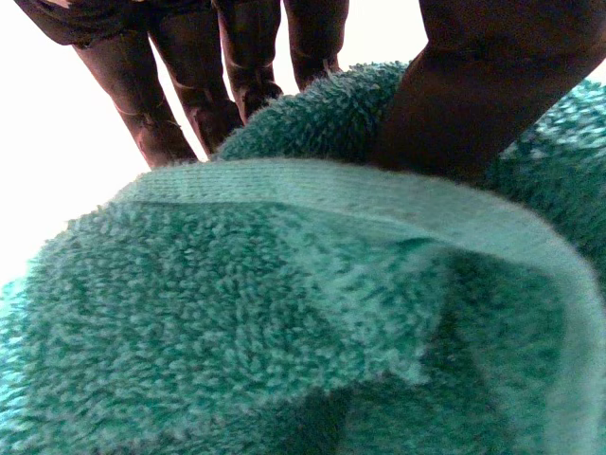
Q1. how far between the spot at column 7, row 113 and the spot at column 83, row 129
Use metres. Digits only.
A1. 0.103

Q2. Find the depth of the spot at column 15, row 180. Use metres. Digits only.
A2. 0.529

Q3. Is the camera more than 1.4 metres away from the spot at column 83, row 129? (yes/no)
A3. No

